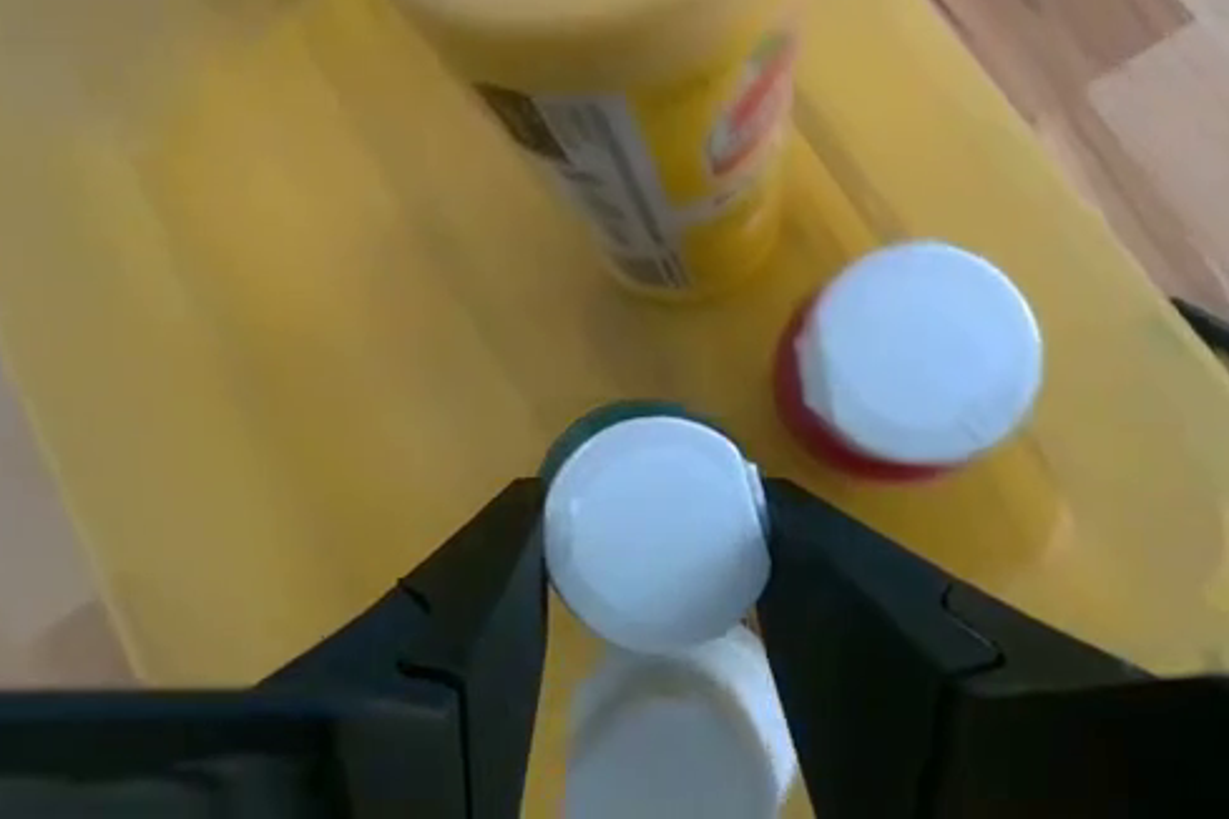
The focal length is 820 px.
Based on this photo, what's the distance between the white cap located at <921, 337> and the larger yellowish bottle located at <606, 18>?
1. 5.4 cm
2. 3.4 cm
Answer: 1
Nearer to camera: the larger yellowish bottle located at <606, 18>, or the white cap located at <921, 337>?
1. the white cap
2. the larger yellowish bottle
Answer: 2
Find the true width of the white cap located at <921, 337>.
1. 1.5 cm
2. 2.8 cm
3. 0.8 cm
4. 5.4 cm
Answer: 2
